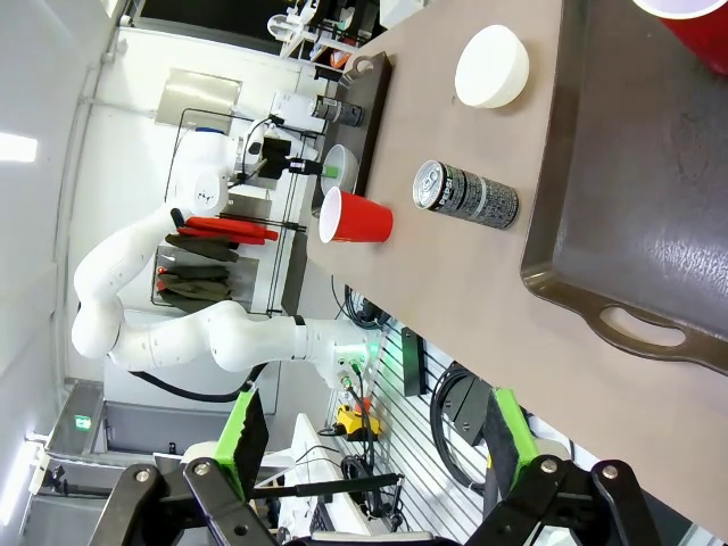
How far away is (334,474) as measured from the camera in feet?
3.289

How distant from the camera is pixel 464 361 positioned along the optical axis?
1.632 feet

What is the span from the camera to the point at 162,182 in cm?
369.0

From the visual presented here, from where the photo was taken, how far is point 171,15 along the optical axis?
3.052m

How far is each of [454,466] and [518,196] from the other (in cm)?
49.5

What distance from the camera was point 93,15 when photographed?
239.5cm

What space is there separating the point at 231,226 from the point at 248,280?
0.649 metres

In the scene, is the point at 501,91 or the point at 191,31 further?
the point at 191,31

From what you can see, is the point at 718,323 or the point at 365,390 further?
the point at 365,390

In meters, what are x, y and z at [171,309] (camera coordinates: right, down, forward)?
(-2.215, 0.309, 4.241)

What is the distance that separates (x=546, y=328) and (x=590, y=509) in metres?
0.324

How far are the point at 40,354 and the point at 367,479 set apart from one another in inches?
155.53

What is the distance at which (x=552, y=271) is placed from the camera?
388 millimetres

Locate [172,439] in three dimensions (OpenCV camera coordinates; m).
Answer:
(-2.271, 1.808, 4.142)

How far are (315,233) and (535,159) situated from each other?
0.753 metres

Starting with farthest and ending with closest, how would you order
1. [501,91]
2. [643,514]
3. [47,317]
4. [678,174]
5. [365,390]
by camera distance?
1. [47,317]
2. [365,390]
3. [501,91]
4. [678,174]
5. [643,514]

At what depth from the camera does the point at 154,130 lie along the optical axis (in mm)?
3495

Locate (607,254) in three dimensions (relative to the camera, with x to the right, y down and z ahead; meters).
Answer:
(0.213, -0.025, 0.328)

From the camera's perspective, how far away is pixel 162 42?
10.547 feet

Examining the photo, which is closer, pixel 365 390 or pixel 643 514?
pixel 643 514

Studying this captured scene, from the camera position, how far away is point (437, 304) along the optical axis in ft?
1.860

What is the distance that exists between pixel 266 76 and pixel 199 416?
3721 millimetres

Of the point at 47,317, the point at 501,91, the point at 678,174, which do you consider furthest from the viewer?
the point at 47,317
